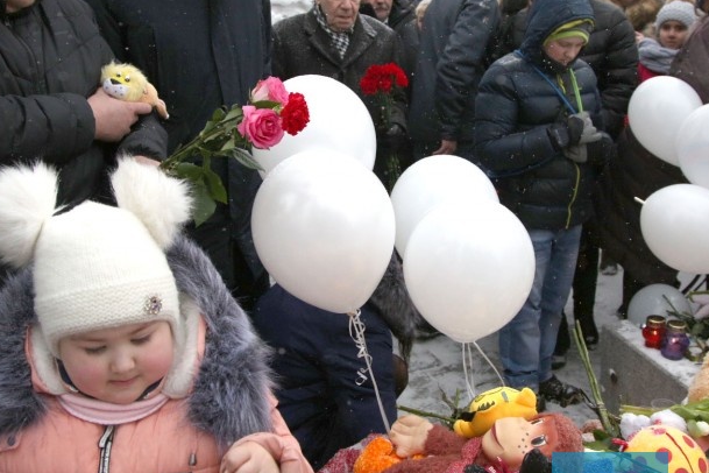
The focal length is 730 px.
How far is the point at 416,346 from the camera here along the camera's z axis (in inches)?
165

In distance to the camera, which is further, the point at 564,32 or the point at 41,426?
the point at 564,32

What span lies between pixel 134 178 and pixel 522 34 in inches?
112

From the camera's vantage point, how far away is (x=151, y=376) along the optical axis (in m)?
1.49

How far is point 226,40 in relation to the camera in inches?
97.4

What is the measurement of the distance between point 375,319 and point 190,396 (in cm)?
89

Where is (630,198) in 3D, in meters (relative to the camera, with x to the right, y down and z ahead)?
(1.47, -0.20, 3.86)

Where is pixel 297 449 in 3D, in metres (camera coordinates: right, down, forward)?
(-0.11, 0.41, 1.46)

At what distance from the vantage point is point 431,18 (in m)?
4.08

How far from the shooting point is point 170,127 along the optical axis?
249cm

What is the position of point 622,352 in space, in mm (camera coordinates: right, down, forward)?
(1186, 509, 3261)

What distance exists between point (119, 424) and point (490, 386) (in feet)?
8.27

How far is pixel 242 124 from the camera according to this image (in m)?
1.81

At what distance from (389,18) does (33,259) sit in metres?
3.80

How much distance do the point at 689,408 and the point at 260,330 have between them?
135 centimetres

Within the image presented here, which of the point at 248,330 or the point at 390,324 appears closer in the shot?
the point at 248,330

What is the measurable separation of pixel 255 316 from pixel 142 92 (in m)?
0.85

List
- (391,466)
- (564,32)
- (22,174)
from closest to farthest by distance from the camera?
(22,174)
(391,466)
(564,32)

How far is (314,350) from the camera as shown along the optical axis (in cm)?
231

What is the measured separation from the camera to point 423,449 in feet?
6.58

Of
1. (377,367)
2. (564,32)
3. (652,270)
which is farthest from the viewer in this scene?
(652,270)

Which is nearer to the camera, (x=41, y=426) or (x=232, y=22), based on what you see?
(x=41, y=426)

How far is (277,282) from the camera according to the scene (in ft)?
7.47
